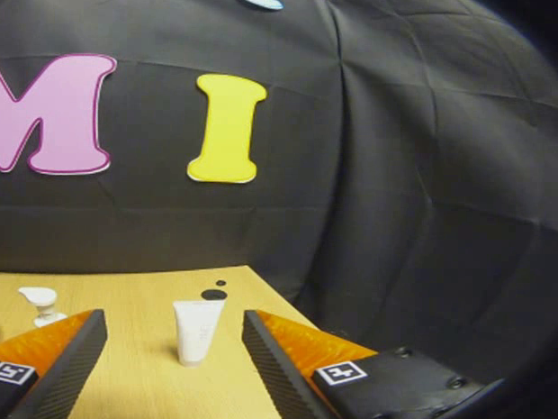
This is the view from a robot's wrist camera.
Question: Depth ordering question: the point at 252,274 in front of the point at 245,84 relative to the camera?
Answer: no

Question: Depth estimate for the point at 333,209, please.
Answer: roughly 32.5 in

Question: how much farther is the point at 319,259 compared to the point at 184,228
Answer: roughly 11.3 in

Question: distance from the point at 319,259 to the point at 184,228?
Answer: roughly 18.3 in

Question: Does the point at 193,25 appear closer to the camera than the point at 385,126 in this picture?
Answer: yes

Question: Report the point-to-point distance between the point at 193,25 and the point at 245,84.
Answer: roughly 7.5 in

